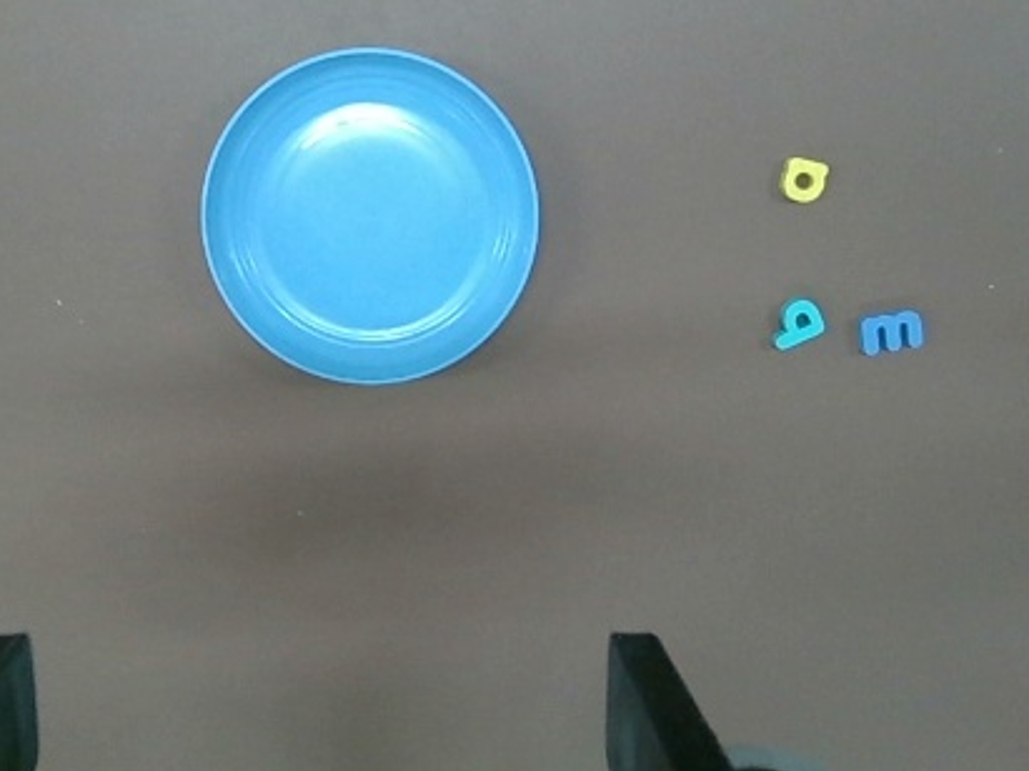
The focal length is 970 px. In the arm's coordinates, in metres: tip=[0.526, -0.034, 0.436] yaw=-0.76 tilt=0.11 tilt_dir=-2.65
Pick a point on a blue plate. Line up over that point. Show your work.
Blue plate: at (371, 216)
Where the gripper would land: (393, 256)
Error right in the picture: about -0.012 m
Error up in the picture: about 0.024 m
Picture right, in the arm's axes = (cos(yaw), sin(yaw)) = (cos(-0.76), sin(-0.76)) = (0.725, -0.689)
Picture up, in the arm's axes = (-sin(yaw), cos(yaw)) = (0.689, 0.725)
Move = error right * picture right + error up * picture up = -0.012 * (0.725, -0.689) + 0.024 * (0.689, 0.725) = (0.008, 0.026) m
New position = tip + move = (0.526, -0.034) + (0.008, 0.026) = (0.534, -0.008) m
Length of the move = sqrt(0.008^2 + 0.026^2) = 0.027 m
Lined up before moving (within 0.02 m)? 0.027 >= 0.02, so no
